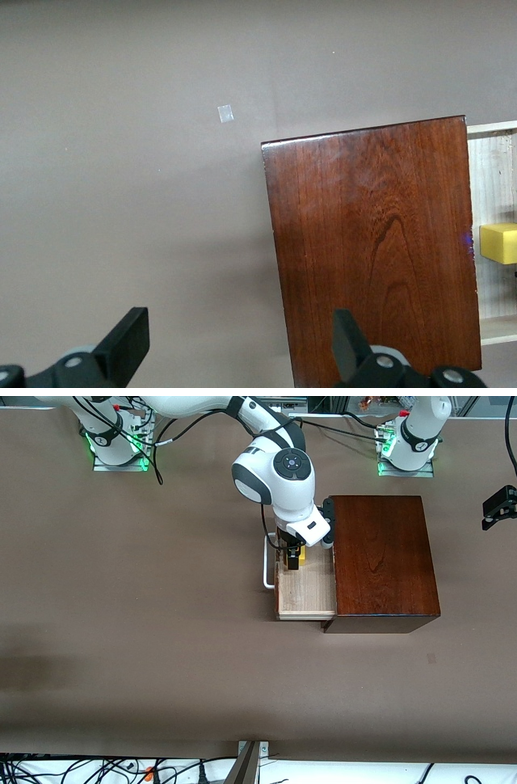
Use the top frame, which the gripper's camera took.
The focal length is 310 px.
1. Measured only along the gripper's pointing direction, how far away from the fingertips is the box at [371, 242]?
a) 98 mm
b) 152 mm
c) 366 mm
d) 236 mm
d) 236 mm
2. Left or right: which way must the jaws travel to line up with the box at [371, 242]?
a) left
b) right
b) right
